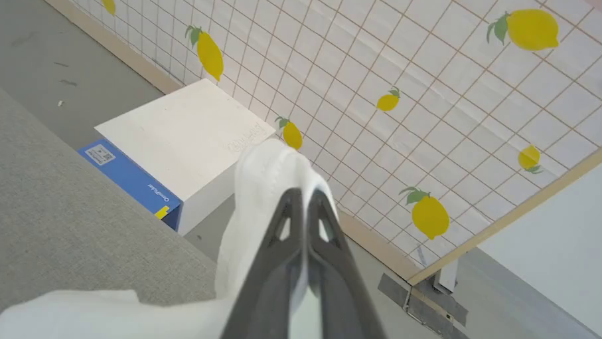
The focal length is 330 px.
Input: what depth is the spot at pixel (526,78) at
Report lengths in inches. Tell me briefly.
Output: The z-distance from the camera to the spot at pixel (526,78) is 18.4 inches.
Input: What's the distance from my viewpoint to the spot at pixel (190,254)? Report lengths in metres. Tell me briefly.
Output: Along the camera's viewing axis, the spot at pixel (190,254) is 0.294 metres out.
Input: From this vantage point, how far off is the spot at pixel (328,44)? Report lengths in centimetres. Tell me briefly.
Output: The distance from the camera to the spot at pixel (328,44) is 58.3 centimetres.
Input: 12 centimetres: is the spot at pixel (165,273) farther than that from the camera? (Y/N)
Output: Y
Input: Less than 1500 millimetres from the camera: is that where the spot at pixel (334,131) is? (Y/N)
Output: Y
